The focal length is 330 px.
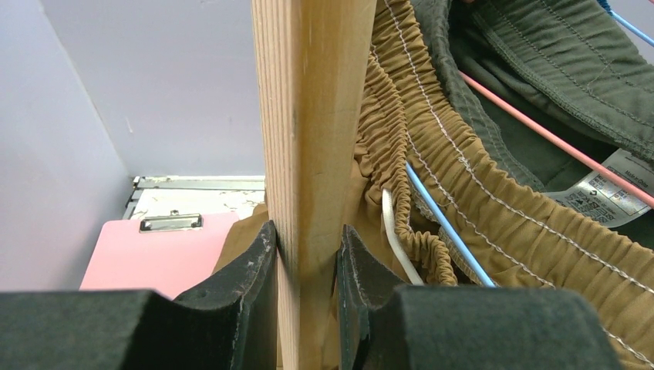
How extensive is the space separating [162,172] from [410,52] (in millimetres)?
591

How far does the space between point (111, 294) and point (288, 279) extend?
8.9cm

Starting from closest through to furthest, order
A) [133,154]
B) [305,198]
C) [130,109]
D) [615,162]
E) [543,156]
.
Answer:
1. [305,198]
2. [615,162]
3. [543,156]
4. [130,109]
5. [133,154]

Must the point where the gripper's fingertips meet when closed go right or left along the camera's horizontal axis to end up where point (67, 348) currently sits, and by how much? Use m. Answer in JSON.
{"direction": "left", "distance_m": 0.016}

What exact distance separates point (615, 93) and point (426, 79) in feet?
0.31

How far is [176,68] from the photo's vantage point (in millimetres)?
496

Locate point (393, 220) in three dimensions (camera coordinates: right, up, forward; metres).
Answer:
(0.028, -0.014, 0.149)

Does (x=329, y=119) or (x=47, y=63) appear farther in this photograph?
(x=47, y=63)

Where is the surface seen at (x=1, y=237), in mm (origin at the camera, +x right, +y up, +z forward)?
(-368, -55, 370)

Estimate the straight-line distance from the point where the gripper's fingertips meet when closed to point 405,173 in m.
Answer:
0.05

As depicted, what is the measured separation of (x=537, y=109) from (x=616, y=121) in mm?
37

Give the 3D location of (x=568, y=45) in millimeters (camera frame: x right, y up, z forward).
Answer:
(134, 81, 186)

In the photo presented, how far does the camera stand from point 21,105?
1.302 feet

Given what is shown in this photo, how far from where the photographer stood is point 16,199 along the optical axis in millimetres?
388

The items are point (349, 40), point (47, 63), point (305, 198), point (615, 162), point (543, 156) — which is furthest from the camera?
point (47, 63)

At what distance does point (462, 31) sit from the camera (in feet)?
0.71

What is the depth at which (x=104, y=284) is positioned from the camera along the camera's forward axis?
47.2 centimetres

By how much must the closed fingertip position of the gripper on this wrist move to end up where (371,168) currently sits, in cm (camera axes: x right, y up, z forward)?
(2.9, 2.9, 2.4)

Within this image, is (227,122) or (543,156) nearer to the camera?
(543,156)

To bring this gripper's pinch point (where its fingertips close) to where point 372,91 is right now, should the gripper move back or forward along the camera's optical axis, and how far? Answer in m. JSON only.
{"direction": "forward", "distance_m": 0.035}

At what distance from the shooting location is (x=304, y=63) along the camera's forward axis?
63mm

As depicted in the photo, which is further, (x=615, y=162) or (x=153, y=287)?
(x=153, y=287)

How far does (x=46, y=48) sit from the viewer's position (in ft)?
1.43

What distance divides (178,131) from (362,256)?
0.56m

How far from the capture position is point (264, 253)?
10.4 centimetres

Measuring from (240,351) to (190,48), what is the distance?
0.51m

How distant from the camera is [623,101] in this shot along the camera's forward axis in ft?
0.55
